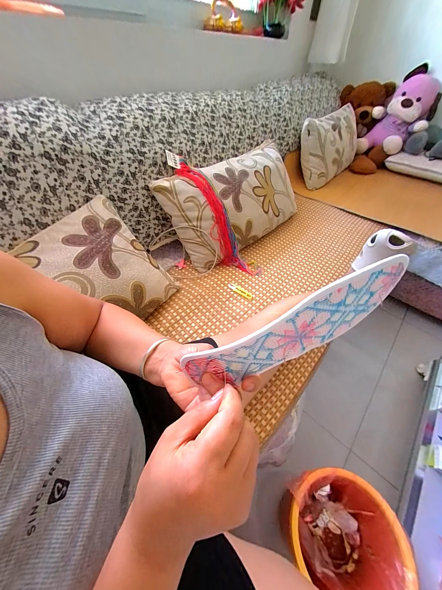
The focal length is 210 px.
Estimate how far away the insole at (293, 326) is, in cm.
20.9
